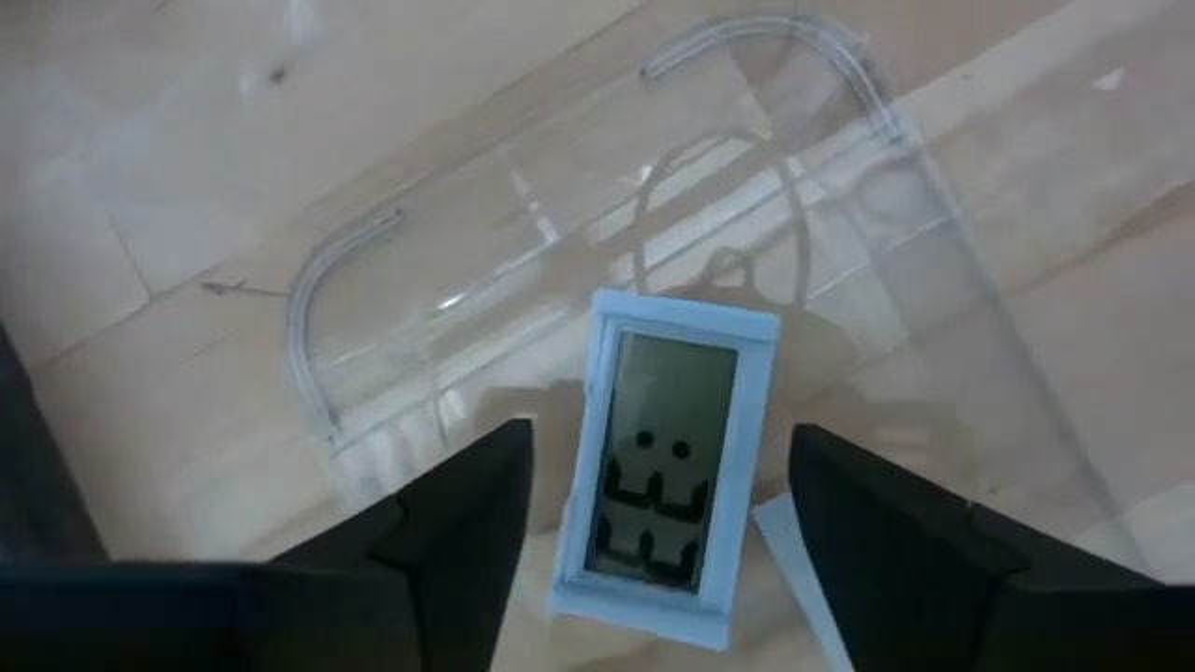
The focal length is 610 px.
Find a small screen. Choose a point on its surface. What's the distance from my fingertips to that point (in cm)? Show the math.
Where the fingertips would meet: at (659, 447), depth ≈ 11.0 cm
Small screen: at (661, 467), depth ≈ 12.4 cm
Forward = object depth - fingertip depth = 12.4 - 11.0 = 1.4 cm
Right of the fingertips ≈ 0.2 cm
Down from the fingertips ≈ 0.7 cm
Total distance = sqrt(forward^2 + right^2 + down^2) = sqrt(1.4^2 + 0.2^2 + 0.7^2) = 1.6 cm
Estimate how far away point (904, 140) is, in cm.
12.7
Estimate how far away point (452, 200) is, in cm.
14.0
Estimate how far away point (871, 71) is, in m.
0.127
